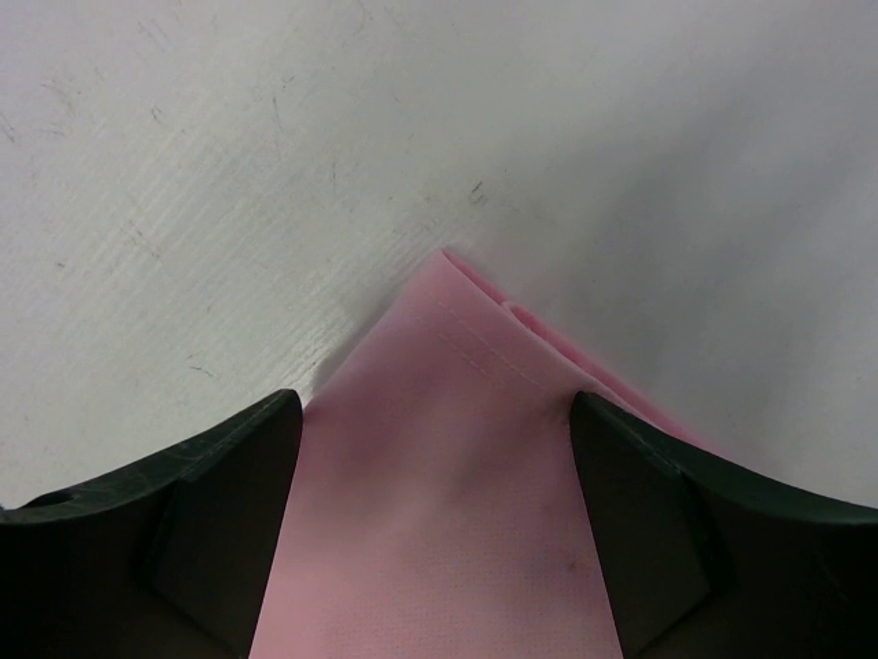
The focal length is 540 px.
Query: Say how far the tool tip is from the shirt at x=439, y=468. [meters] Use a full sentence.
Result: The distance separating the shirt at x=439, y=468 from the fingertips is 0.022 metres.
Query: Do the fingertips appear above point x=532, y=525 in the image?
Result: Yes.
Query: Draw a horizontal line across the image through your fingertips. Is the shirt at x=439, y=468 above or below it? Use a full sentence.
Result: The shirt at x=439, y=468 appears below the fingertips in the image.
